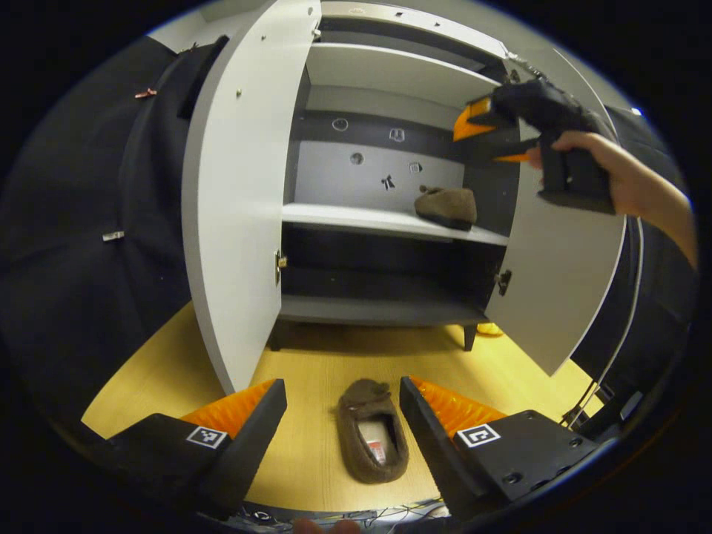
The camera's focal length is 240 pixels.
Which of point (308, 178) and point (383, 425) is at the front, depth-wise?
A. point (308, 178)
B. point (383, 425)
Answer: B
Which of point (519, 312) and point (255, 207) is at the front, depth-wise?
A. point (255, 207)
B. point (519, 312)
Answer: A
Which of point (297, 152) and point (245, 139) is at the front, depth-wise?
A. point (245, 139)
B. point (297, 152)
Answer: A
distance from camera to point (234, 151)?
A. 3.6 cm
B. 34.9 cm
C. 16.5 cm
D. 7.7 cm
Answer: C
